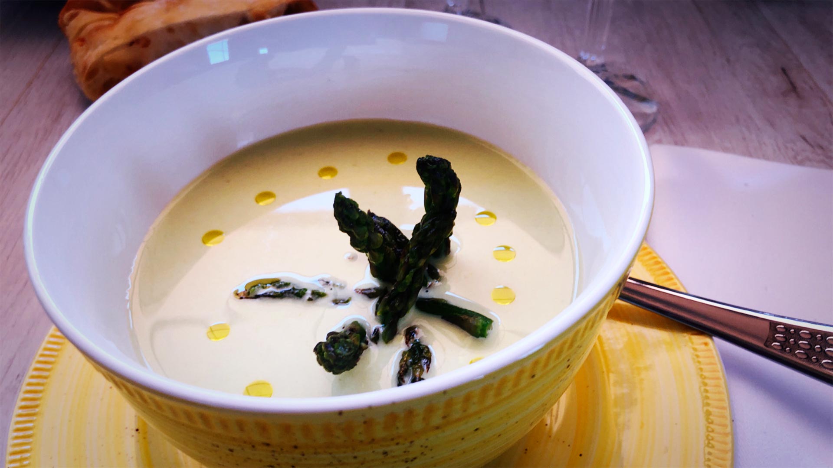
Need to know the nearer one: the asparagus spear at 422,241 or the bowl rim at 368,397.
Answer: the bowl rim
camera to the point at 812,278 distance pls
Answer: approx. 37.5 centimeters
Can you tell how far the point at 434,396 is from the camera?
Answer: approx. 22.5 centimeters
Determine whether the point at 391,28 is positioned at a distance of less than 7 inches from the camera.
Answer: no
